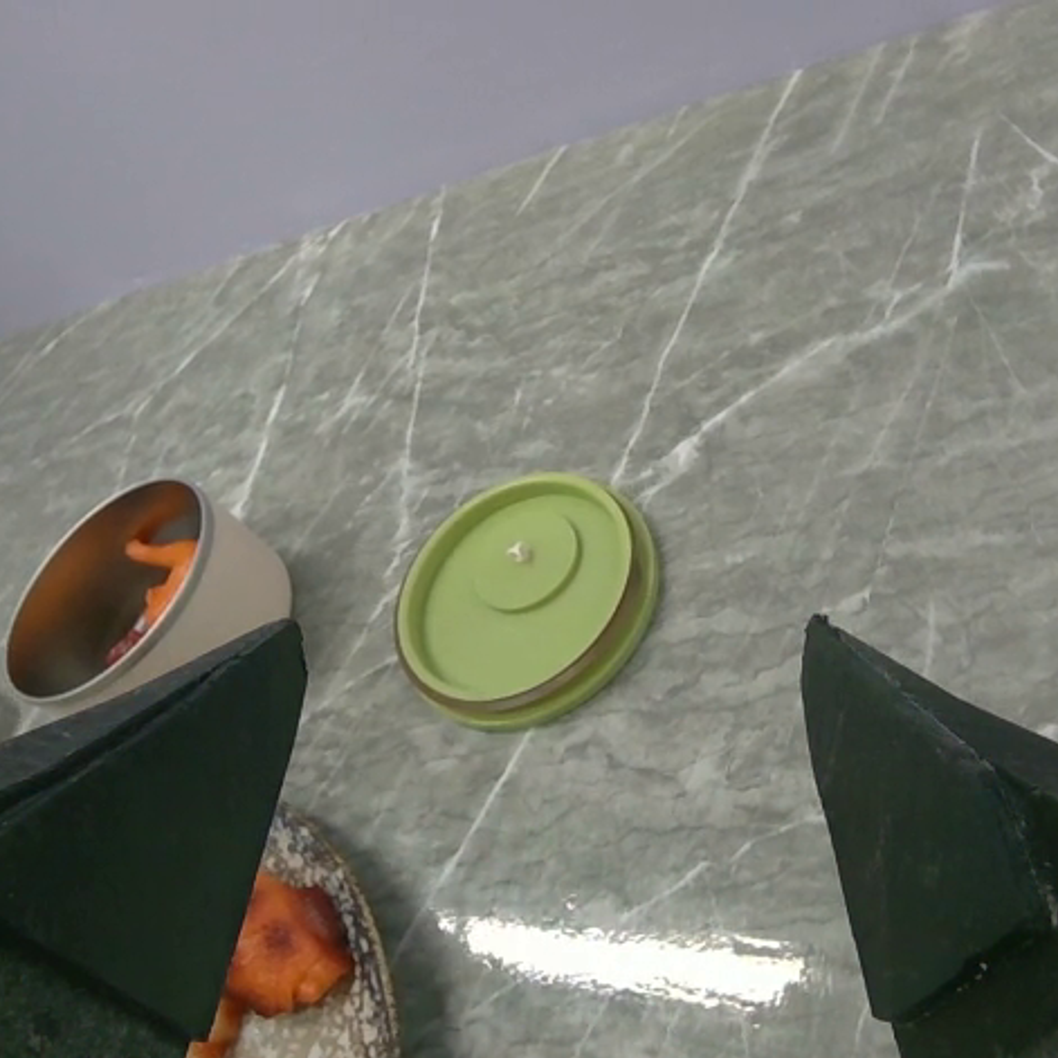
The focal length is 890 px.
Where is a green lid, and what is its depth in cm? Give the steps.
Position in the image: (529, 596)
Opposite edges: (429, 699), (624, 503)
Span in the image = √((624 − 429)² + (699 − 503)²) = 276 px
Real span ≈ 10.7 cm
Distance from the camera = focal length × real span / span in the image = 890 × 10.7 / 276 = 34.5 cm
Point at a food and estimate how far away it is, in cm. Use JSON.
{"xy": [288, 955], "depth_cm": 28.7}
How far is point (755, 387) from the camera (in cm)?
37.6
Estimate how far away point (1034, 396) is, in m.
0.316
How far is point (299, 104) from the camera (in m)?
0.575
